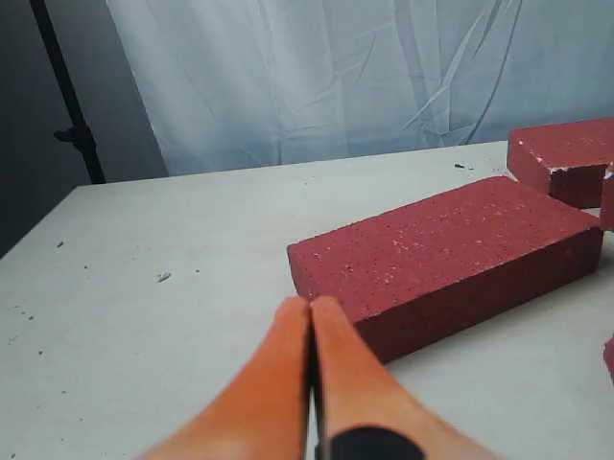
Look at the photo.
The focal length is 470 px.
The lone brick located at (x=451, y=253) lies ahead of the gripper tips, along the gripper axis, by 23 cm.
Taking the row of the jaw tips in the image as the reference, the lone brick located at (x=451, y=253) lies above it.
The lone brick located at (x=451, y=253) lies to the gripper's right.
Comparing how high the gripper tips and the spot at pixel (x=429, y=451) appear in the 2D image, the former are higher.
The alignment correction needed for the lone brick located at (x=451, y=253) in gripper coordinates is 11 cm right and 9 cm down.
